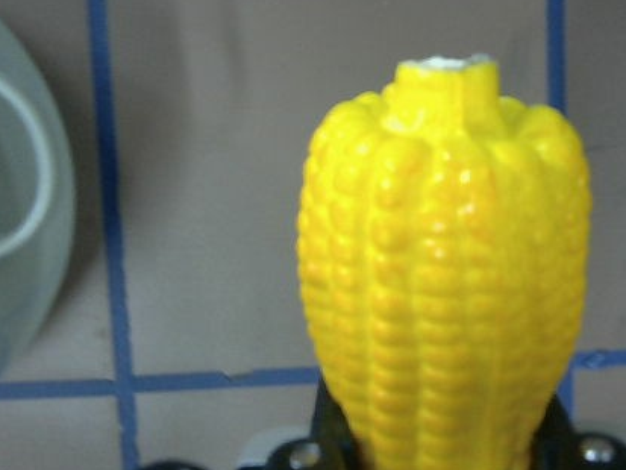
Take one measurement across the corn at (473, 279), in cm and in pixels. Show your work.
True span ≈ 4.5 cm
Opposite edges: (300, 279), (584, 279)
Apparent span = 584 − 300 = 284 px
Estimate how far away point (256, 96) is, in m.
0.372
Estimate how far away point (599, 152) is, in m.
0.384
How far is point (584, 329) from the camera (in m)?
0.394
